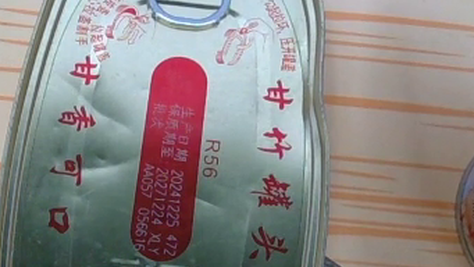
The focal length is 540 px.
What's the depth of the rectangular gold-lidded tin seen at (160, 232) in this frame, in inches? Maybe 4.5 inches.
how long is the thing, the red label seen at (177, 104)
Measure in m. Around 0.046 meters long.
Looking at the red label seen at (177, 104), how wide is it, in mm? It measures about 13 millimeters.
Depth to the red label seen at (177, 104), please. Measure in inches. The red label seen at (177, 104) sits about 4.7 inches away.
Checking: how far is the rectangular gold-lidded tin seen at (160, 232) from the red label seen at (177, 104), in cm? roughly 2.8 centimeters
